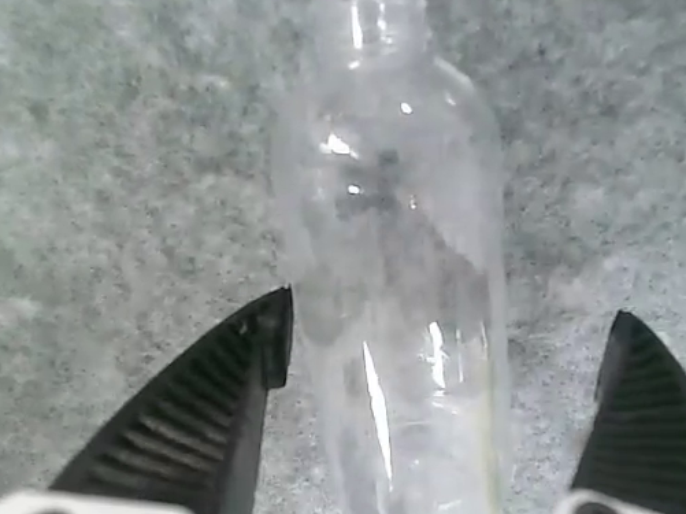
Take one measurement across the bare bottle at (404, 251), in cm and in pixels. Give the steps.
Actual span ≈ 5.1 cm
Edges: (285, 255), (501, 248)
Span in pixels = √((501 − 285)² + (255 − 248)²) = 216 px
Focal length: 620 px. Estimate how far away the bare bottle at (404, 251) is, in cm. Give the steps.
Distance from the camera = focal length × actual span ÷ span in pixels = 620 × 5.1 ÷ 216 = 14.6 cm
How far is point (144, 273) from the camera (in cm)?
14.9
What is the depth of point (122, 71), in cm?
12.9
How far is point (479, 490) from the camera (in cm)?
16.8
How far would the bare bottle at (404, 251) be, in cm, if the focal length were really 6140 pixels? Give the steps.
Distance from the camera = focal length × actual span ÷ span in pixels = 6140 × 5.1 ÷ 216 = 145.0 cm
